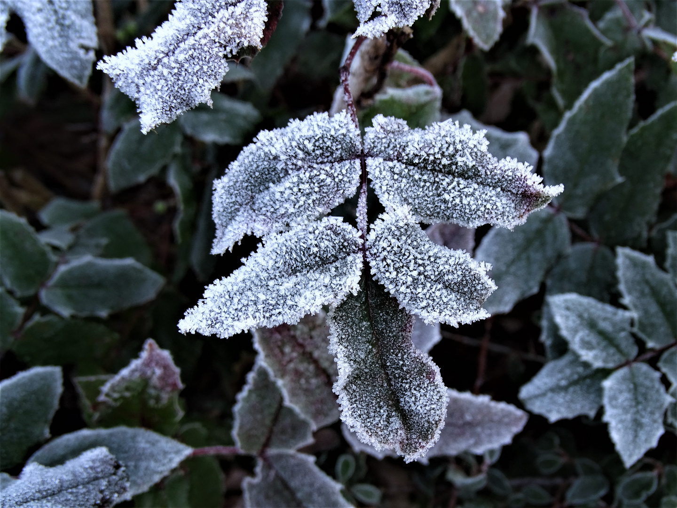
(1) How big is the glaucous green leaf @ (385, 375) along its longest side?
Solution: ~48 millimetres.
(2) Check whether the width of the green leaf @ (124, 448) is under 40 millimetres.
Solution: Yes.
(3) Give your best guess for how wide the glaucous green leaf @ (385, 375) is.
Solution: ~28 millimetres.
(4) How long would the green leaf @ (124, 448) be if I held it up to a ruler?
Solution: ~54 millimetres.
(5) Range to the glaucous green leaf @ (385, 375)?
Solution: ~214 millimetres.
